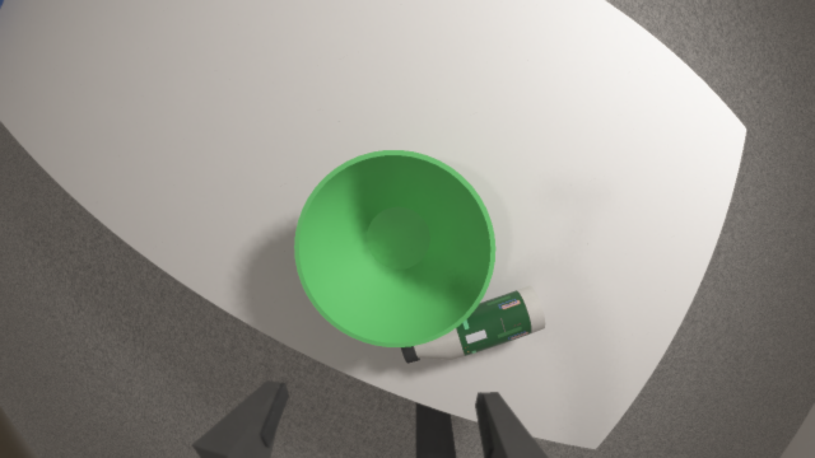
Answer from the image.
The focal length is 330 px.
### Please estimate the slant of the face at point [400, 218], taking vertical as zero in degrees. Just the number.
90

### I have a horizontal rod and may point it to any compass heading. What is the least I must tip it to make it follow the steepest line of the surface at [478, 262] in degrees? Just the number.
66

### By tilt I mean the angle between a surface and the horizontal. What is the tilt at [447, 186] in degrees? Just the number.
64

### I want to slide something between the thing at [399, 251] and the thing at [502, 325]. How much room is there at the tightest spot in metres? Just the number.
0.027

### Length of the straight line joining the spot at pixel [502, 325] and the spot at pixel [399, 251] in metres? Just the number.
0.128

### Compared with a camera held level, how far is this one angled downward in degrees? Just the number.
82

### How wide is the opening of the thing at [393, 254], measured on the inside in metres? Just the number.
0.155

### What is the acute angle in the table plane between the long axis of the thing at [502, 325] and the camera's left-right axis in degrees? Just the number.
18

